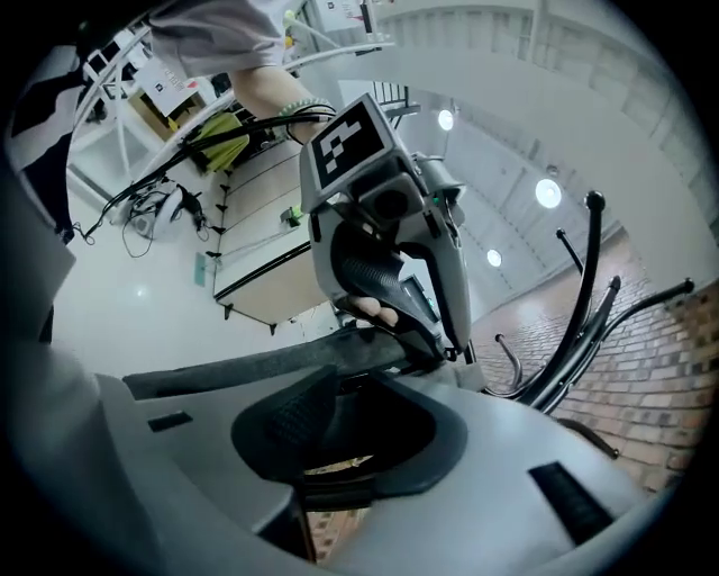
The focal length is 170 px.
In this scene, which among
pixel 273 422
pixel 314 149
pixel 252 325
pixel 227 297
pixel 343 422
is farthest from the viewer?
pixel 252 325

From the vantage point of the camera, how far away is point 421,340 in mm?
124

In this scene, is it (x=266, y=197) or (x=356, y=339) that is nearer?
(x=356, y=339)

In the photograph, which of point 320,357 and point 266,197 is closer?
point 320,357

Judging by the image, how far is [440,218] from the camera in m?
0.115

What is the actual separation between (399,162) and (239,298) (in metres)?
1.590

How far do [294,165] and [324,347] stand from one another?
2320mm

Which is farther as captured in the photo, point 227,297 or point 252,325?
point 252,325

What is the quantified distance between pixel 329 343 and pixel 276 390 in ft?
0.196

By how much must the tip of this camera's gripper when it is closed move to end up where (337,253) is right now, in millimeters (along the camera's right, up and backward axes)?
(-5, 75, -5)

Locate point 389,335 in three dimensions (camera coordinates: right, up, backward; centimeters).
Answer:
(2.6, -3.9, -12.9)

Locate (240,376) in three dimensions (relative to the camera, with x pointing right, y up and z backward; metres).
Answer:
(-0.084, -0.065, -0.100)

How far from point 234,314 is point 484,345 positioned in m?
2.796

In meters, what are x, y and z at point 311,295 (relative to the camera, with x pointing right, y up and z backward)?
(-0.453, -0.094, -1.690)

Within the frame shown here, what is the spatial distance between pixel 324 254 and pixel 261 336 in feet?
6.098

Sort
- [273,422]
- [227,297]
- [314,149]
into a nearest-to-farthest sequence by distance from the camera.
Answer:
1. [273,422]
2. [314,149]
3. [227,297]

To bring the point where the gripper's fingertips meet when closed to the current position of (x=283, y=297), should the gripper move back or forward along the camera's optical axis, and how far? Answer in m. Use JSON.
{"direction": "forward", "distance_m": 1.424}

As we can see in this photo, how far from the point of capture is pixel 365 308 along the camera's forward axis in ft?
0.363

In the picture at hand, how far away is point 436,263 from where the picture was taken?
118mm

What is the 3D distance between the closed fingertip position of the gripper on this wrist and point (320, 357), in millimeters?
18

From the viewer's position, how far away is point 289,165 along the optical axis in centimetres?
175.9

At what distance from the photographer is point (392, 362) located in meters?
0.123

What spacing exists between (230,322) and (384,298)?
164.4 centimetres

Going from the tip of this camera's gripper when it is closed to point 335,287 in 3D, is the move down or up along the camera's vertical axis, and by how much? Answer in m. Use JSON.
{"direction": "up", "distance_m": 0.052}

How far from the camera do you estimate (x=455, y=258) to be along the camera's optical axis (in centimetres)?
11.3

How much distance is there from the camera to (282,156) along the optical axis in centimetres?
191.7

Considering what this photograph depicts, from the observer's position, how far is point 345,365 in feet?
0.349
